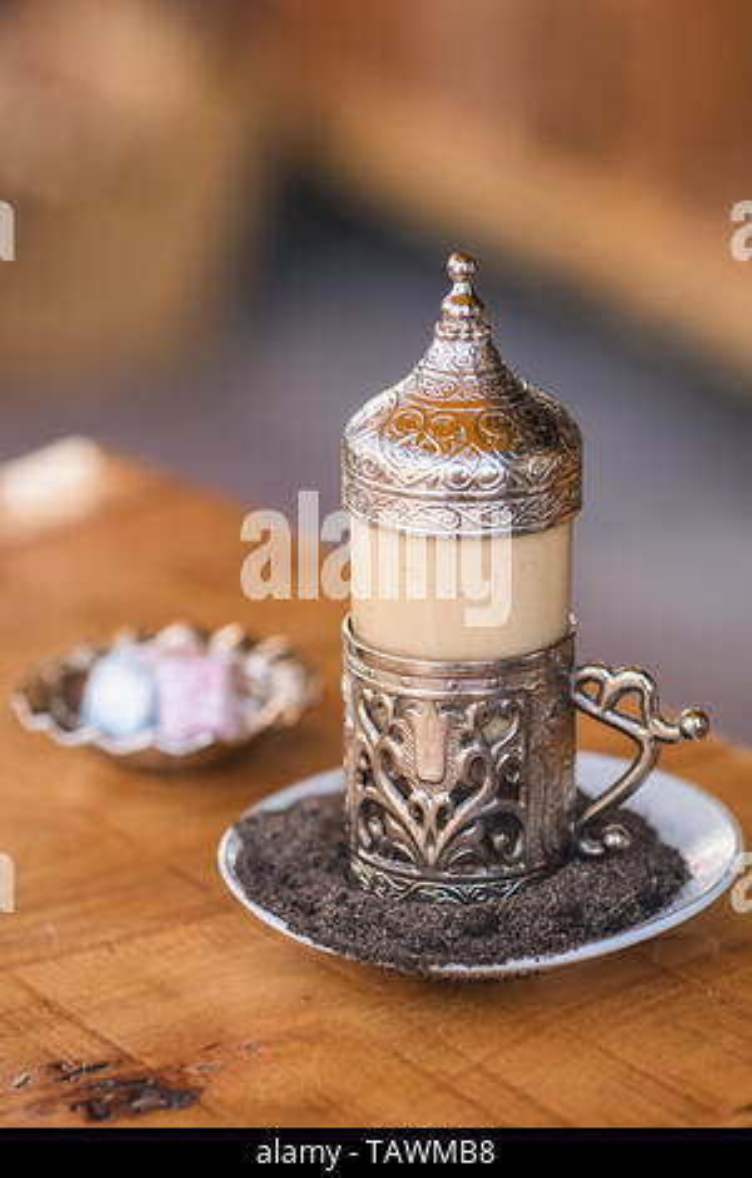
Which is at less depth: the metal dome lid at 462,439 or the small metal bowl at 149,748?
The metal dome lid is the nearer one.

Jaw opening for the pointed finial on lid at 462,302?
0.9 centimetres, roughly.

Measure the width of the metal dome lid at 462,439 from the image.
I'd put it at 5.5 centimetres.

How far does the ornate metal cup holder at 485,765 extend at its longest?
8.8 centimetres end to end.

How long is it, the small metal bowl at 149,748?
9.0 centimetres.

